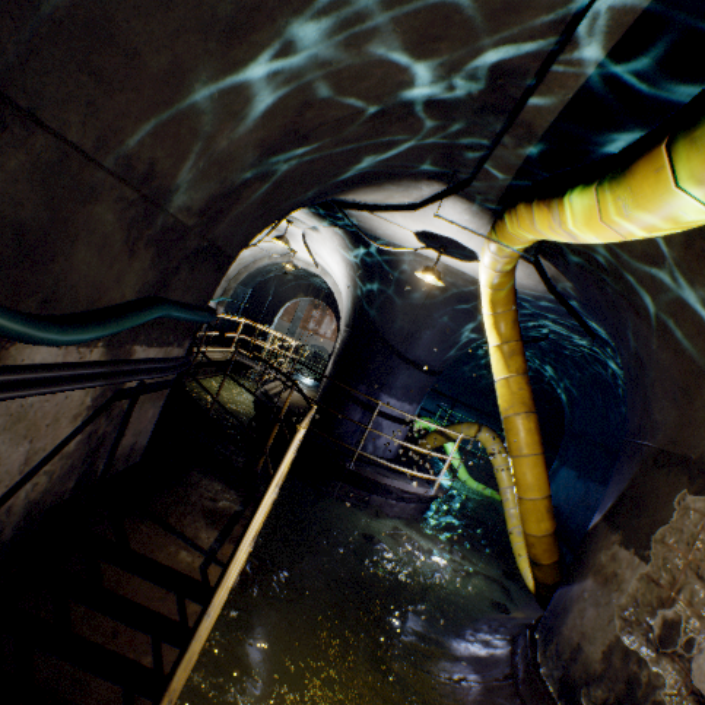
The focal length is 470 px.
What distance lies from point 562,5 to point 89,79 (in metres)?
2.18

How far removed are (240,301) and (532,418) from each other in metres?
14.5

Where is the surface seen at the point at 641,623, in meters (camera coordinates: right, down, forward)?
(2.34, 2.22, 3.72)

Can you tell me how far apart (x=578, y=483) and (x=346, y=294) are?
25.0 feet

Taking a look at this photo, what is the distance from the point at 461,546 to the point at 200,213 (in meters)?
8.01

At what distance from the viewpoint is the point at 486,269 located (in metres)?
5.61

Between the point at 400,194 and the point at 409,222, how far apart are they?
76cm

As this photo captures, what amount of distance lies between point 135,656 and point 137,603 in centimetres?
32

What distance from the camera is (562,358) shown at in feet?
40.1

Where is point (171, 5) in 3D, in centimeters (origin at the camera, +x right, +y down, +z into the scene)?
(-69, -130, 186)

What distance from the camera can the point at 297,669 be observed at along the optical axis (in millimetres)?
4081

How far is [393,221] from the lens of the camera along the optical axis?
6743 millimetres

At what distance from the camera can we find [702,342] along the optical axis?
3.83 m

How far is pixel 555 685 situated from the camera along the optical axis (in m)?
4.27

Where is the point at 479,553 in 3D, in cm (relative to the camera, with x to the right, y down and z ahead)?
(249, 400, 900)

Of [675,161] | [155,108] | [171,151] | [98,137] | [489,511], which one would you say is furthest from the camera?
[489,511]

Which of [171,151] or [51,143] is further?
[171,151]

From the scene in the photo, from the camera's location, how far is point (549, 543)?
5783mm

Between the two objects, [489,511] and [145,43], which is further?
[489,511]

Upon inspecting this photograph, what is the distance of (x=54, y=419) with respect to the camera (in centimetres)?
283

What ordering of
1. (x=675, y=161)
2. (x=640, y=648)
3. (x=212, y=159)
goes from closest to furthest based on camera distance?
(x=675, y=161)
(x=212, y=159)
(x=640, y=648)

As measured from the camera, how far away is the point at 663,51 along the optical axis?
2326 mm

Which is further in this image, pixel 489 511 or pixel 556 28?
pixel 489 511
